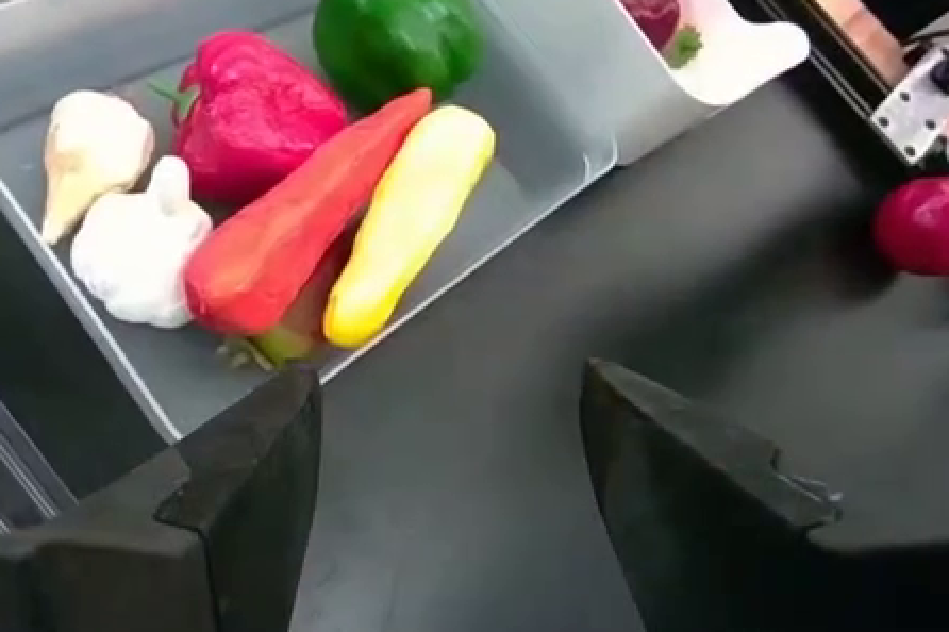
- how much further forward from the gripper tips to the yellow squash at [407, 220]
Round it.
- Approx. 18 cm.
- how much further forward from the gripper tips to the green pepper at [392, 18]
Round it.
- Approx. 25 cm.
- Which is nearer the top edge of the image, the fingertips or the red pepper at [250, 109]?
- The red pepper at [250, 109].
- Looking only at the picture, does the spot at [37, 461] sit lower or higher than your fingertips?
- Lower.
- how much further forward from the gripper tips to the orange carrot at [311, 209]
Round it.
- Approx. 17 cm.
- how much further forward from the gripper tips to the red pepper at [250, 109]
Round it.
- Approx. 19 cm.
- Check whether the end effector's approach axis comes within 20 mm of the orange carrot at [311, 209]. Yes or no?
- No.
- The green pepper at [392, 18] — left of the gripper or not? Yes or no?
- Yes.
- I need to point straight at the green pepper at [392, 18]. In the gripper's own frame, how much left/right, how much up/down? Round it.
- 1 cm to the left, 6 cm up.
